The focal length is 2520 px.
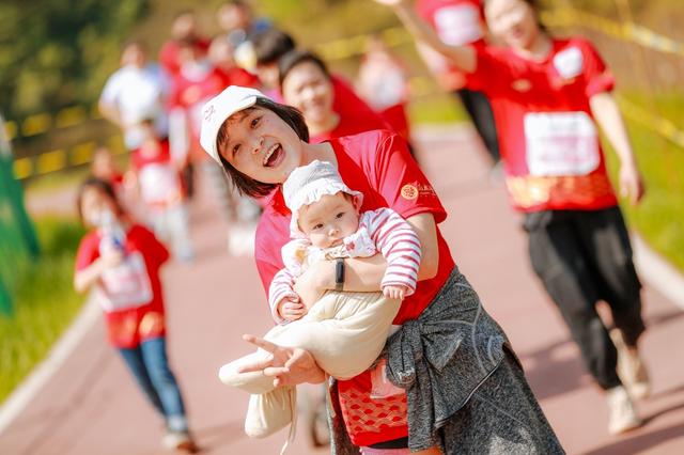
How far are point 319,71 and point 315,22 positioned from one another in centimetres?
4344

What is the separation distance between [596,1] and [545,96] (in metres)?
27.6

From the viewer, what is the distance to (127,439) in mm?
15844

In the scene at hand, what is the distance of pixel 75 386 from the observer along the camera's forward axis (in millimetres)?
19078

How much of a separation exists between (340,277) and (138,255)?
7.22m

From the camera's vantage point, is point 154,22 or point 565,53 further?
point 154,22

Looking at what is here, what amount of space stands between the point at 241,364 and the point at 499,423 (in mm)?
979

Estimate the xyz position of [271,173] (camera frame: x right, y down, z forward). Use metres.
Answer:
(-0.21, -0.16, 7.43)

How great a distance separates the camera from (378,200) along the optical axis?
7387 millimetres

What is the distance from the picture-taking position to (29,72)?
58344 mm

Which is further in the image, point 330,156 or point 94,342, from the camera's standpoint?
point 94,342

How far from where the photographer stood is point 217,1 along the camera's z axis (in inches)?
2334

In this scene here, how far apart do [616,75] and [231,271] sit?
17.7 feet

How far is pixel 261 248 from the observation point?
7.76 m

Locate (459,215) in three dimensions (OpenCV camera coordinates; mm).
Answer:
(1083, -114, 23312)

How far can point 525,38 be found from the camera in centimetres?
1110

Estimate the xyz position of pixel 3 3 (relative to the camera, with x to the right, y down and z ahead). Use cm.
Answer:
(-802, -531, 5969)

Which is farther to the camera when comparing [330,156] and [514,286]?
[514,286]

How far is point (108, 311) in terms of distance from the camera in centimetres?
1427

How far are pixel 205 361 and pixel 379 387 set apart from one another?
423 inches

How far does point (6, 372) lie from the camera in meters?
20.5

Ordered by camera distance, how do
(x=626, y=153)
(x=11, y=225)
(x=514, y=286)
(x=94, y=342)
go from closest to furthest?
1. (x=626, y=153)
2. (x=514, y=286)
3. (x=94, y=342)
4. (x=11, y=225)

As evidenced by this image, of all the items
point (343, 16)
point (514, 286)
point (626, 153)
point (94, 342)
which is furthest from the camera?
point (343, 16)
